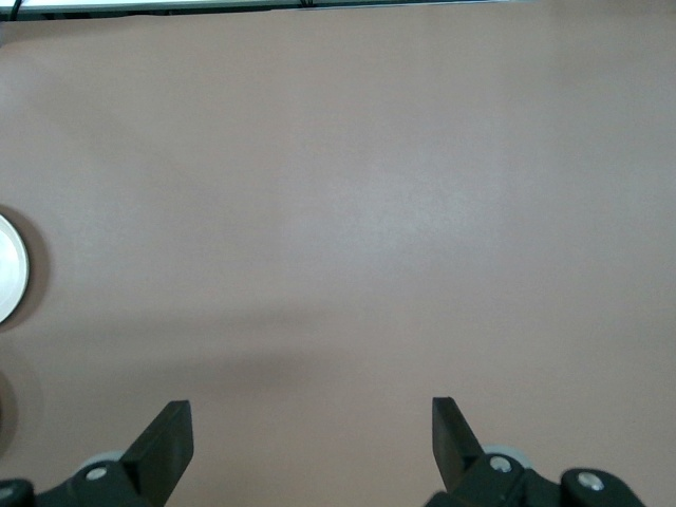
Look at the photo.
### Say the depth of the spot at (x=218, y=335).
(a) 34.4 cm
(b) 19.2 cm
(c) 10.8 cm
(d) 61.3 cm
d

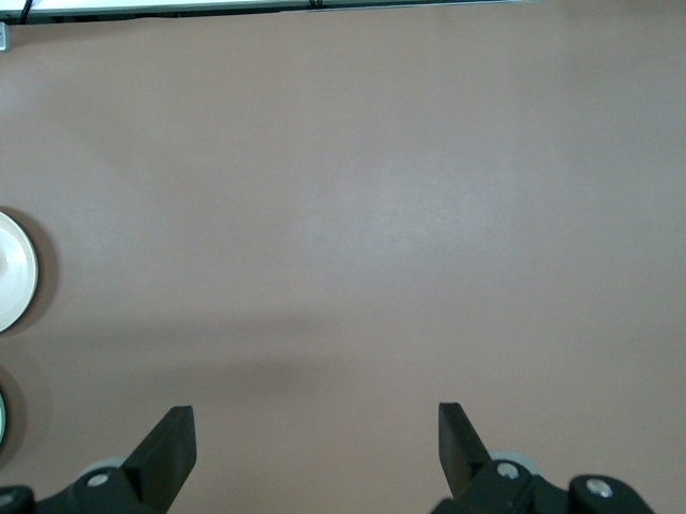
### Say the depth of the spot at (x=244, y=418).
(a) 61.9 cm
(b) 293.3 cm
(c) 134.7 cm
a

